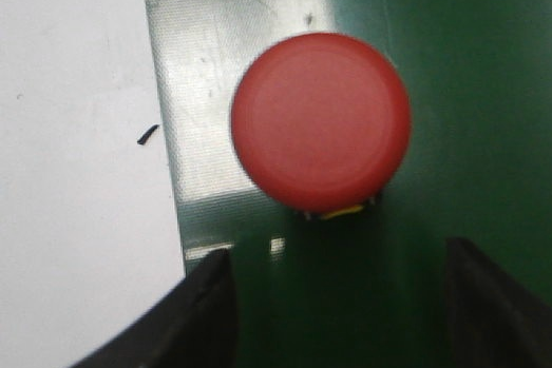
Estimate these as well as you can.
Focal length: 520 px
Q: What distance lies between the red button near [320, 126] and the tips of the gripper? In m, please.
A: 0.041 meters.
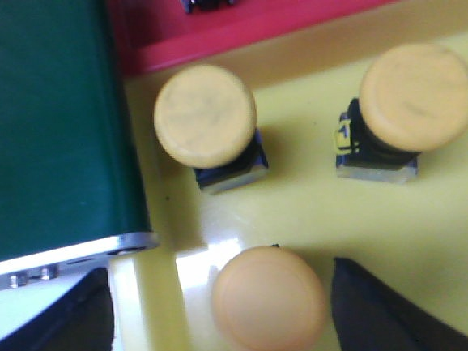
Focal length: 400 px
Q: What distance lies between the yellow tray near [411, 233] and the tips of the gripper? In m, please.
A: 0.129 meters.
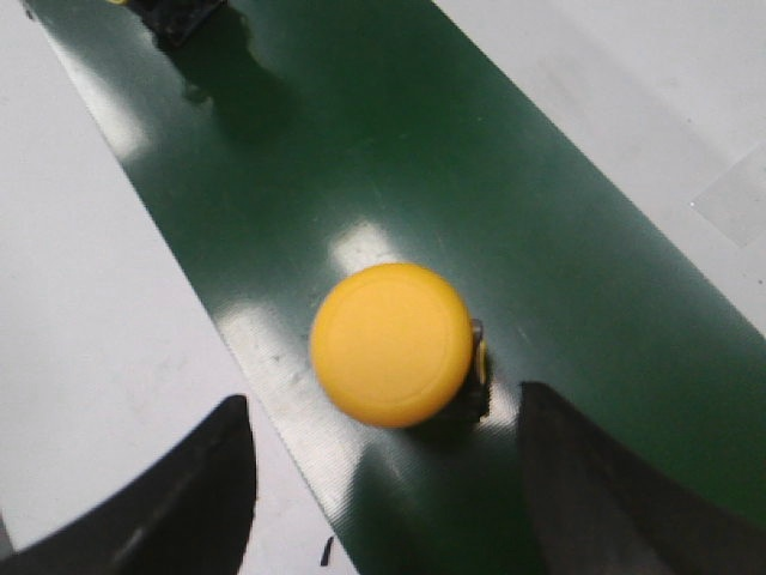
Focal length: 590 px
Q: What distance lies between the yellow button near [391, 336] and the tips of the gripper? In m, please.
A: 0.022 meters.
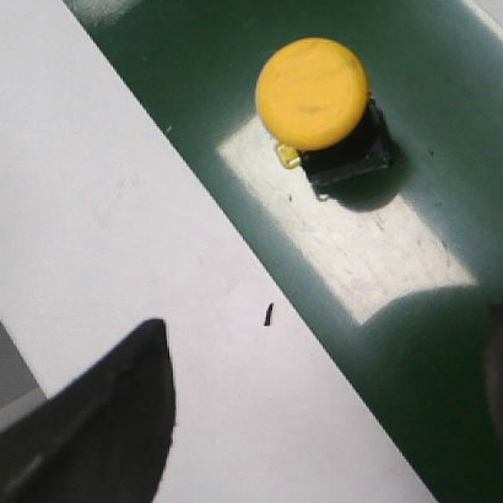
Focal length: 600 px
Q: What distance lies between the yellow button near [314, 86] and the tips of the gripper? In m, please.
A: 0.103 meters.
